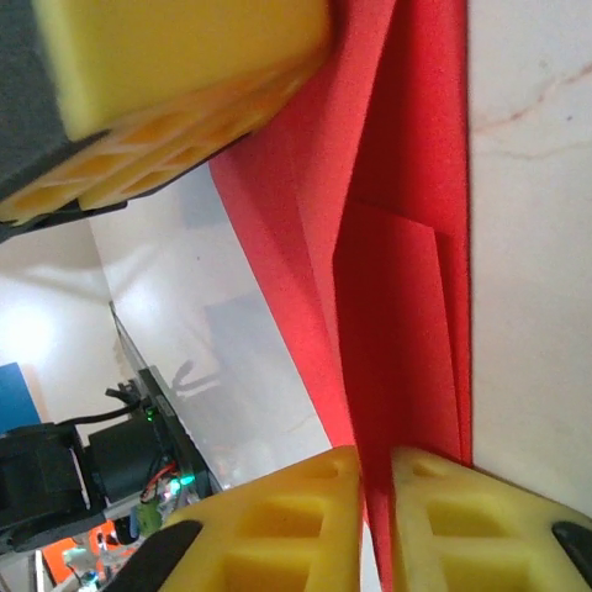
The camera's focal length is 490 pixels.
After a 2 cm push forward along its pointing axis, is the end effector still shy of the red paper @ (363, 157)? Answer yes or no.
no

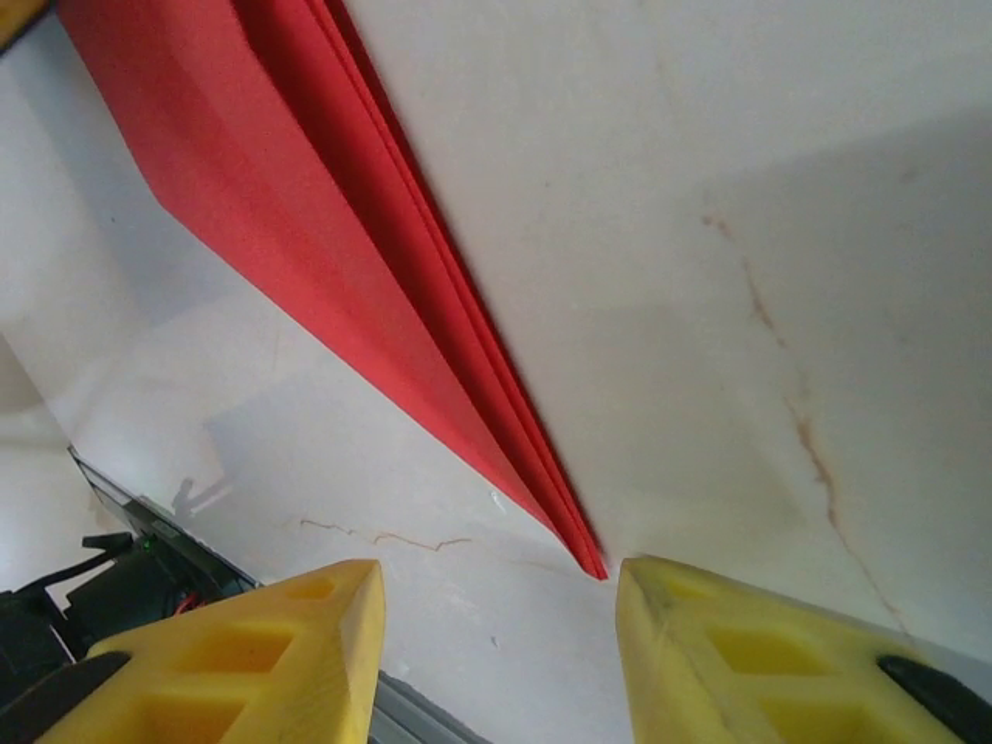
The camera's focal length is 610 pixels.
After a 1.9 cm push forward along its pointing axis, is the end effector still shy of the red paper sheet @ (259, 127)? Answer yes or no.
yes

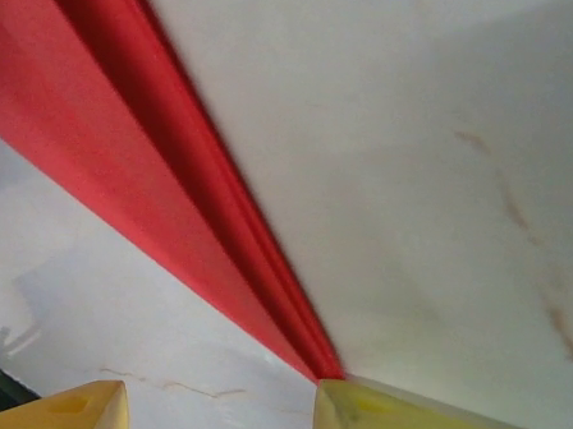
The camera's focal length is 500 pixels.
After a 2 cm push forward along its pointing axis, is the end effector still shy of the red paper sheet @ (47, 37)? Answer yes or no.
yes

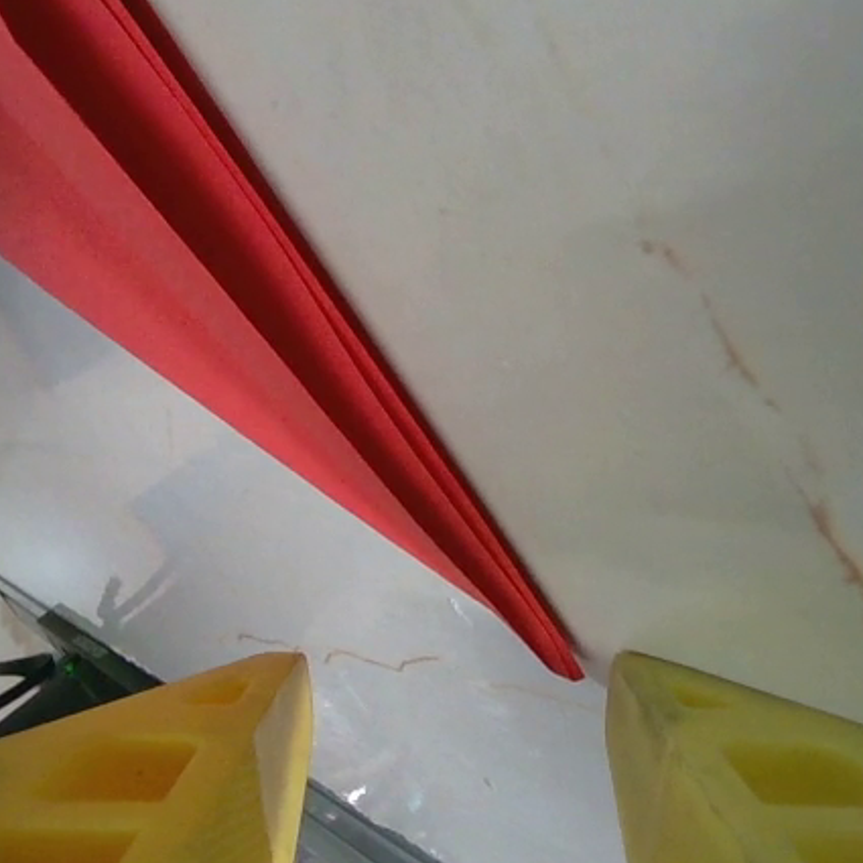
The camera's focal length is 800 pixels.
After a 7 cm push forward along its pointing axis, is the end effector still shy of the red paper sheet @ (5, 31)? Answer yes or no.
no

